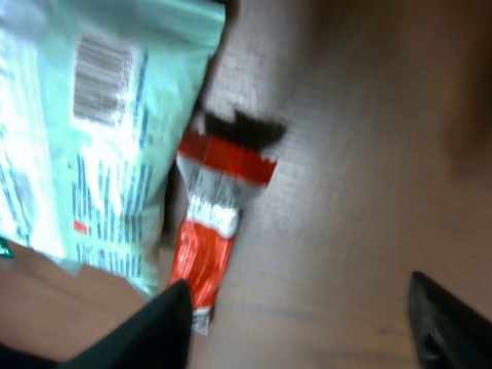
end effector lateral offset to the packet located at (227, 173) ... 22 mm to the left
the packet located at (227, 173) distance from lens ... 110 mm
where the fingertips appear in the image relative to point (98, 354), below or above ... above
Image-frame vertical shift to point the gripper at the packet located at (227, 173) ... up
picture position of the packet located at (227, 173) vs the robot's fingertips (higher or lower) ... higher
